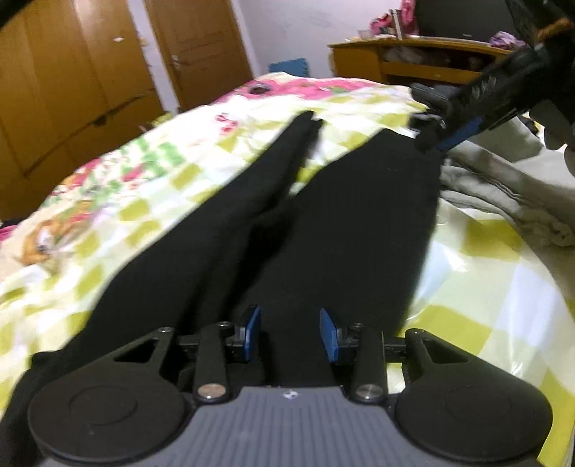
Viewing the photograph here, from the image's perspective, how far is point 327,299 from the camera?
7.25 inches

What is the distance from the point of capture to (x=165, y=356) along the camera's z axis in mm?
74

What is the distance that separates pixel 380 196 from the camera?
254 mm

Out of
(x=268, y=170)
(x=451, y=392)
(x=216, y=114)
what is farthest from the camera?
(x=216, y=114)

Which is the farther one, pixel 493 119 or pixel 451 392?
pixel 493 119

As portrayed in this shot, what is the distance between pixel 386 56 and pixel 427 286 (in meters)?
1.407

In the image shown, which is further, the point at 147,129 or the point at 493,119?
the point at 147,129

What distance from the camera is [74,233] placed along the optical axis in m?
0.388

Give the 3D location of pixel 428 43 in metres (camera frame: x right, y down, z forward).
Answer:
(0.630, -0.919, 0.809)

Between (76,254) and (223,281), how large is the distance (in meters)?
0.360

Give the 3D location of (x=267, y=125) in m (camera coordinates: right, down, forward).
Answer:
(-0.041, -0.244, 0.494)

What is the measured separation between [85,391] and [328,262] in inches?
7.34

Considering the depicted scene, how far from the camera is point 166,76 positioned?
2.015 m

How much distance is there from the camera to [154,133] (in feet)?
2.565

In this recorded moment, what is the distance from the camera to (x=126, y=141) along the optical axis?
1681mm

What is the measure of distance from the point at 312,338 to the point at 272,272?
0.218 feet

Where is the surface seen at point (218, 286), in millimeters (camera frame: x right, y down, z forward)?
(-47, 26, 176)

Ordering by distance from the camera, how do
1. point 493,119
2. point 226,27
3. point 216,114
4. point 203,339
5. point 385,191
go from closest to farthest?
point 203,339, point 493,119, point 385,191, point 216,114, point 226,27

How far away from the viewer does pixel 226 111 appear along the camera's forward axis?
0.705 m

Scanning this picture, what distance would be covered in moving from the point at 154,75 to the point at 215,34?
0.787m

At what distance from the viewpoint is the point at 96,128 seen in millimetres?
1465

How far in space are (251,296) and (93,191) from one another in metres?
0.689

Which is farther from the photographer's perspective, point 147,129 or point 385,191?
point 147,129
